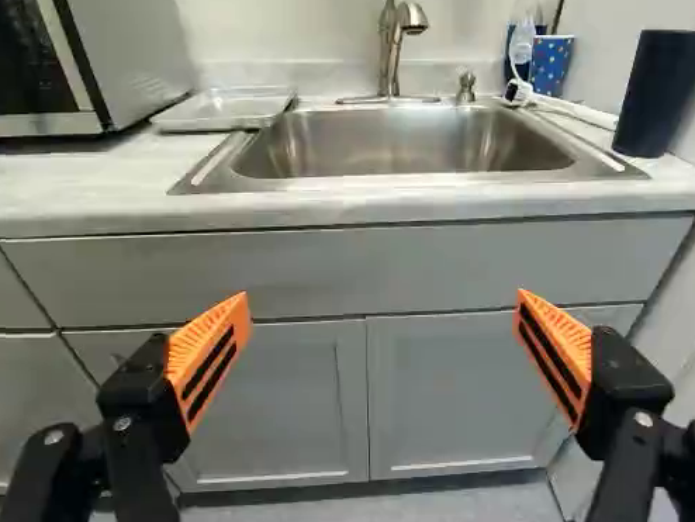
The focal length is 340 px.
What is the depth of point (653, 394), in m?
0.107
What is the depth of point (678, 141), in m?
0.501
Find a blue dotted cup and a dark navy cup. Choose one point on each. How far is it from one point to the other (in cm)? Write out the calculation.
Blue dotted cup: at (547, 65), depth ≈ 75.4 cm
Dark navy cup: at (664, 96), depth ≈ 45.8 cm
Difference in the image plane ≈ 18.2 cm
Depth difference = 75.4 - 45.8 = 29.6 cm
Total distance = √(difference in the image plane² + depth difference²) = √(18.2² + 29.6²) = 34.7 cm
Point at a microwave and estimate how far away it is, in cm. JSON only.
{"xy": [16, 21], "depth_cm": 44.9}
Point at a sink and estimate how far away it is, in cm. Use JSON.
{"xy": [396, 144], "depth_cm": 84.3}
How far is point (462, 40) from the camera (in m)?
0.882
